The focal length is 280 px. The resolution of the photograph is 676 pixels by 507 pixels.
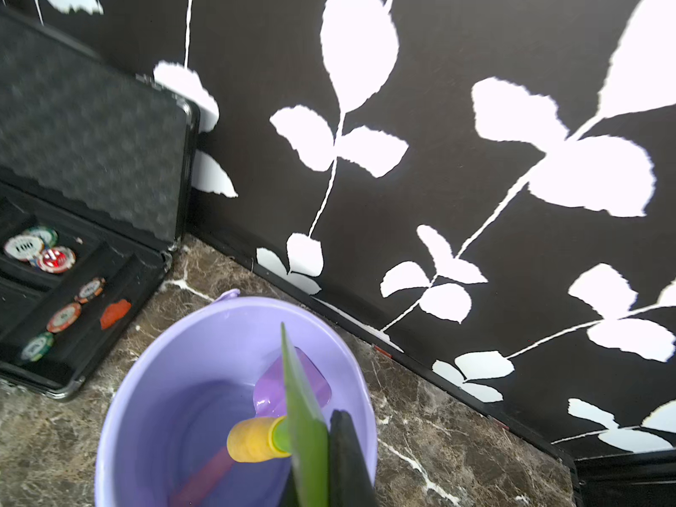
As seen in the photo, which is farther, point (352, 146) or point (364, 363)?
point (364, 363)

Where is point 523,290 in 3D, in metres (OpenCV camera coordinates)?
(0.248, 0.047, 0.393)

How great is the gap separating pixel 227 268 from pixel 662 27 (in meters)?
0.53

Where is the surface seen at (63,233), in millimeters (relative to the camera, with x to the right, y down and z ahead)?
(-406, -27, 400)

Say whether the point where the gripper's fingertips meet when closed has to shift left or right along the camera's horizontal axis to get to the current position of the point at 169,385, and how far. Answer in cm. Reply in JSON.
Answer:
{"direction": "left", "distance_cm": 16.0}

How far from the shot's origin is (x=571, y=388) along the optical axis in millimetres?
471

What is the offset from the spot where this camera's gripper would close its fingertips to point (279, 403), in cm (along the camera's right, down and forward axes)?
(-6.1, 10.1, 21.0)

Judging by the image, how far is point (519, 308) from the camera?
41.3cm

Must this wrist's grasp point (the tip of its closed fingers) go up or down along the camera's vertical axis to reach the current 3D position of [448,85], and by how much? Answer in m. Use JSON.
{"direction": "up", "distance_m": 0.204}

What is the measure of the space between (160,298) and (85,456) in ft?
0.62

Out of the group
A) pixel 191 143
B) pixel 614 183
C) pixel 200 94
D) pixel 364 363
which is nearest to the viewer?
pixel 614 183

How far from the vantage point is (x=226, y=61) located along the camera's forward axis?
1.102ft

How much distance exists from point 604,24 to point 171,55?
434mm

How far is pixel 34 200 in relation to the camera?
38.2 cm

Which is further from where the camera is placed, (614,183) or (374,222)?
(374,222)

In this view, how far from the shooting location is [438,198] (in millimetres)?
355

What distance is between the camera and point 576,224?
12.68 inches

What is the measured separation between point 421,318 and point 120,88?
1.688 feet

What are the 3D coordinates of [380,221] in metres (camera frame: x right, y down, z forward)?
(0.058, -0.041, 0.404)

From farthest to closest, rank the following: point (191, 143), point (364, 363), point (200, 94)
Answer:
point (364, 363) > point (200, 94) > point (191, 143)

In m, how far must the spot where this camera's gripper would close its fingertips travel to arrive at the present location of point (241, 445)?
0.11

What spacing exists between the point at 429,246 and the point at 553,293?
0.538ft

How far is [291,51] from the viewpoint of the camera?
308mm

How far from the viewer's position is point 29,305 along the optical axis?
13.21 inches

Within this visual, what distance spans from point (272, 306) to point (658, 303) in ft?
1.44

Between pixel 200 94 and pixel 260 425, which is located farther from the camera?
pixel 200 94

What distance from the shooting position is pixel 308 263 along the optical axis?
502 millimetres
